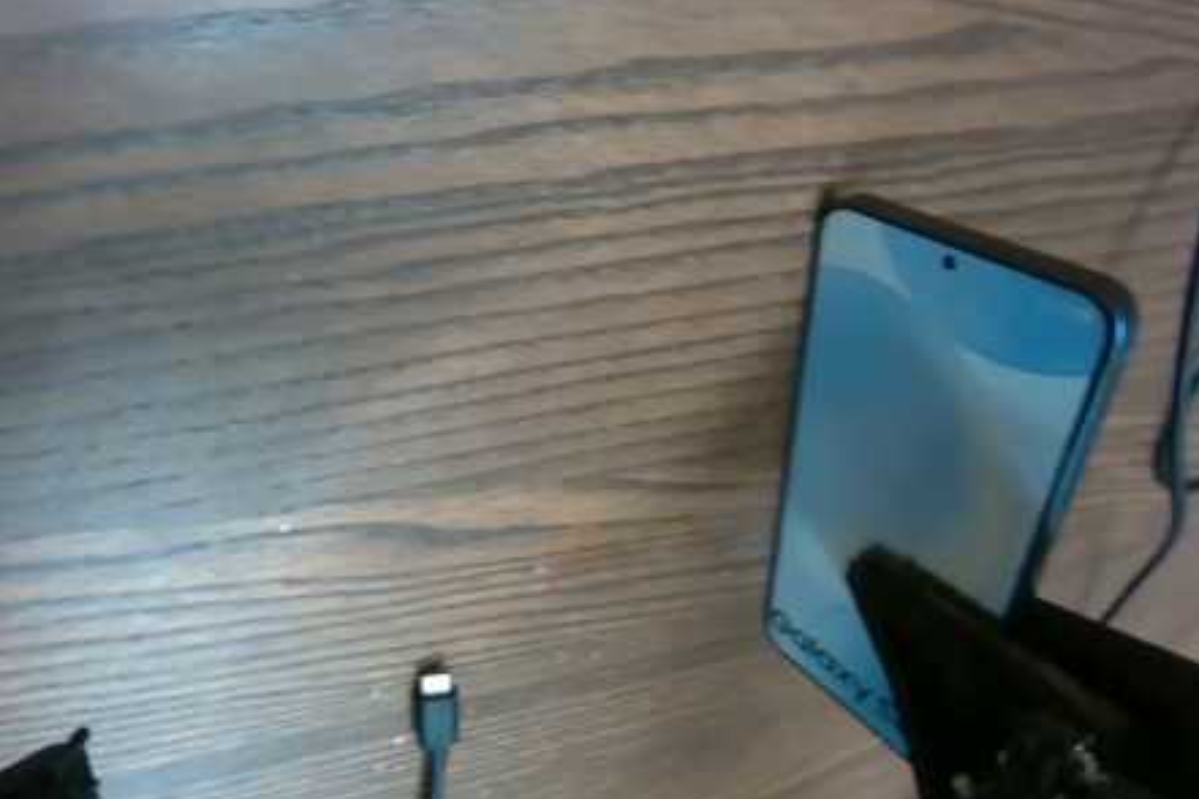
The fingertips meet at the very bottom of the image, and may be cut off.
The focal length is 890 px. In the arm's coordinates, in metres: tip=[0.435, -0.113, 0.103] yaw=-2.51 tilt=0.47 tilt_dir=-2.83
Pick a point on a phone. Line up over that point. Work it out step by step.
Phone: pixel (969, 332)
Spot straight below the gripper: (279, 367)
Offset right in the picture ≈ 0.144 m
Offset up in the picture ≈ -0.003 m
Picture right, in the arm's axes = (cos(yaw), sin(yaw)) = (cos(-2.51), sin(-2.51)) = (-0.807, -0.590)
Picture up, in the arm's axes = (-sin(yaw), cos(yaw)) = (0.590, -0.807)
Move = offset right × picture right + offset up × picture up = 0.144 × (-0.807, -0.590) + (-0.003) × (0.590, -0.807) = (-0.118, -0.083) m
Target = tip + move = (0.435, -0.113) + (-0.118, -0.083) = (0.317, -0.196) m
Length of the move = √((-0.118)² + (-0.083)²) = 0.144 m
Lined up before the move (within 0.02 m)? 0.144 ≥ 0.02, so no
